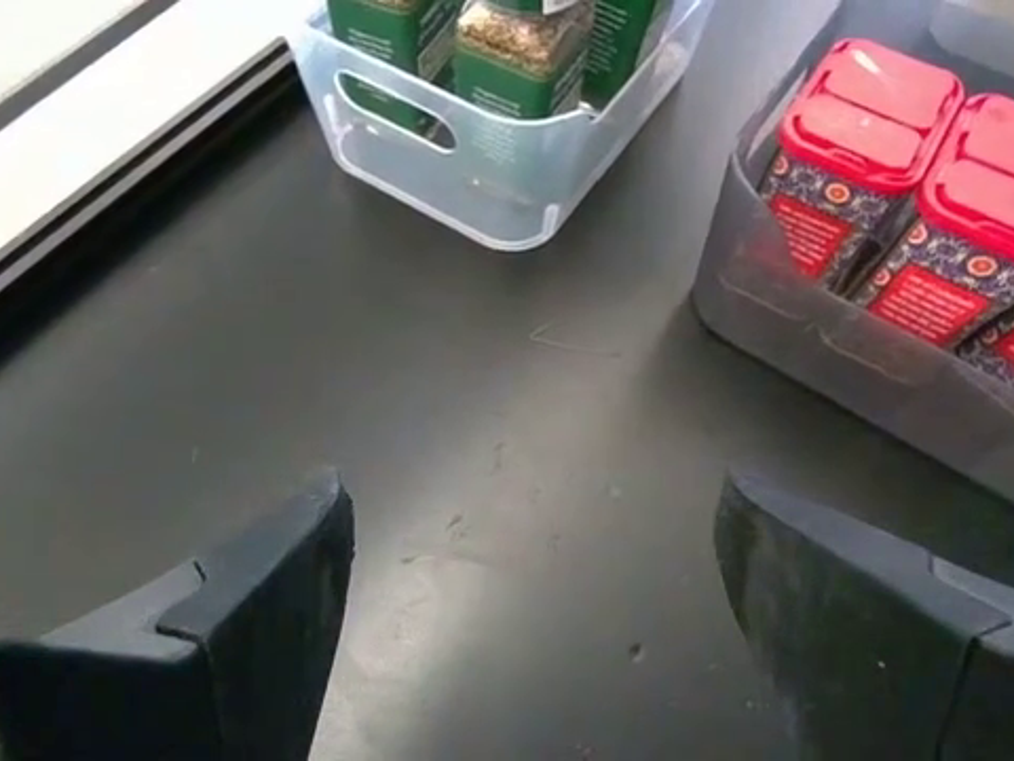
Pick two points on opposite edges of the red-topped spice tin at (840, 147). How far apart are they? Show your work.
Actual size ≈ 4.8 cm
Endpoints: (788, 110), (909, 195)
Apparent size = √((909 - 788)² + (195 - 110)²) = 148 px
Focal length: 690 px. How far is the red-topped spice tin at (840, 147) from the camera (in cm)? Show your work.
Distance from the camera = focal length · actual size / apparent size = 690 · 4.8 / 148 = 22.4 cm
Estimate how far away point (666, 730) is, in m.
0.221
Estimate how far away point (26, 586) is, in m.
0.243
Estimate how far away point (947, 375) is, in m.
0.229
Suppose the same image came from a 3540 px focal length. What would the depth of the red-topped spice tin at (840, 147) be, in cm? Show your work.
Distance from the camera = focal length · actual size / apparent size = 3540 · 4.8 / 148 = 114.8 cm
